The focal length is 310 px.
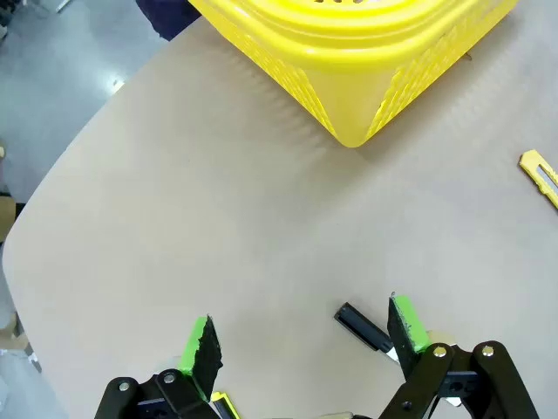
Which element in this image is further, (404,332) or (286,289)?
(286,289)

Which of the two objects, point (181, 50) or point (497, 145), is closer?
point (497, 145)

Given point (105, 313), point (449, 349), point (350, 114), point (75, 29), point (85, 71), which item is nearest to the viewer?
point (449, 349)

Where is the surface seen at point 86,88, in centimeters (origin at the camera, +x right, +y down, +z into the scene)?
(-118.3, -81.0, 152.4)

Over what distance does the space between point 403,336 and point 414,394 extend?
3.8cm

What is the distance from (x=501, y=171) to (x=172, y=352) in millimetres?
335

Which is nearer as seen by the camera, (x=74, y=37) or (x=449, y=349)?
(x=449, y=349)

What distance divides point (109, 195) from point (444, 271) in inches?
12.70

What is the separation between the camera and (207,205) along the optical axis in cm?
26.9

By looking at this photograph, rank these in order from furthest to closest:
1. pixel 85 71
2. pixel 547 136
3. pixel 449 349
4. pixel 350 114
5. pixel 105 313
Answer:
pixel 85 71
pixel 105 313
pixel 547 136
pixel 350 114
pixel 449 349

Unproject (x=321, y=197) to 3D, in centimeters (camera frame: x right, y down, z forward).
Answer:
(3.1, -2.0, 25.1)

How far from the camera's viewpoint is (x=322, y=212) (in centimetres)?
25.0

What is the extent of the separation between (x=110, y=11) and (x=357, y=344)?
2.51 m

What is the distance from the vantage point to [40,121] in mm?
1590

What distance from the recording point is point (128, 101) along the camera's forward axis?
0.30 metres

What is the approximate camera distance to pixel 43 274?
11.96 inches

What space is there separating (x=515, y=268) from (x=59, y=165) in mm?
494

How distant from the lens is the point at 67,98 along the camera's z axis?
61.21 inches

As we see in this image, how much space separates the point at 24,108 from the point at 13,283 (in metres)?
2.26

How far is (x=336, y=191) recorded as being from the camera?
9.82 inches

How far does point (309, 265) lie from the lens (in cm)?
24.7

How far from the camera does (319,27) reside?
0.213 feet

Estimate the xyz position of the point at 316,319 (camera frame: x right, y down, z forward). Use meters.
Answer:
(0.026, 0.076, 0.241)
